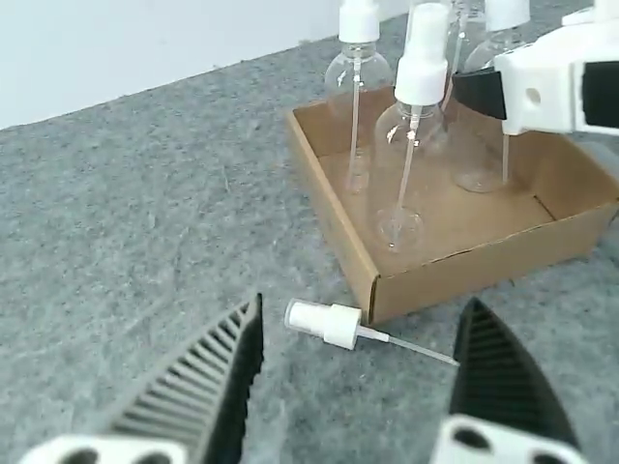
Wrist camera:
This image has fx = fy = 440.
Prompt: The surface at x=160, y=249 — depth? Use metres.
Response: 0.33

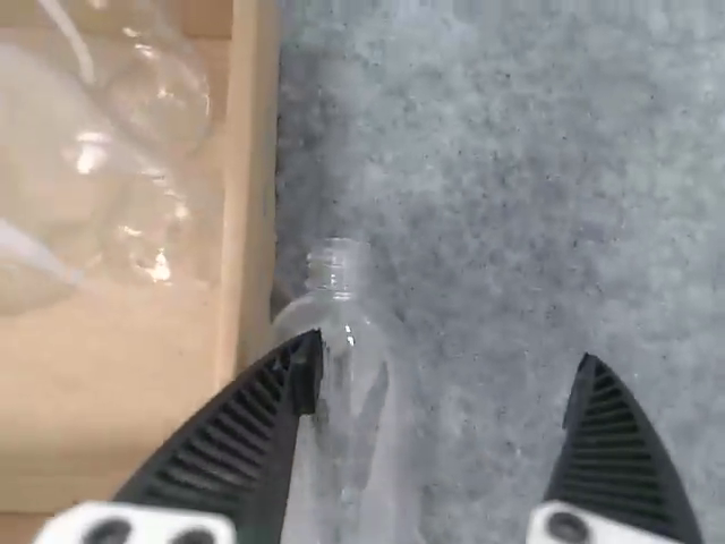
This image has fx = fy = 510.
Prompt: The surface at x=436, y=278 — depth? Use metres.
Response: 0.18

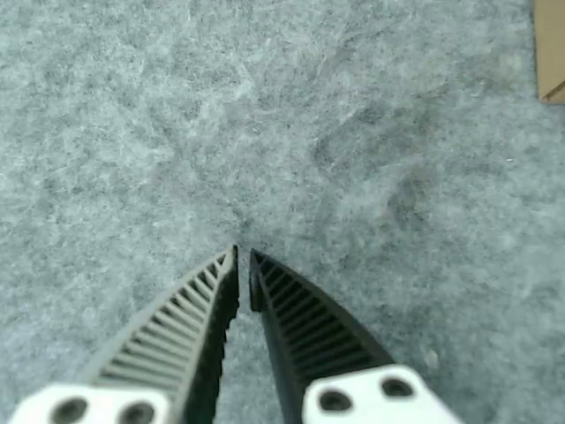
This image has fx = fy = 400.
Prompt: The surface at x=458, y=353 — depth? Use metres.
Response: 0.13

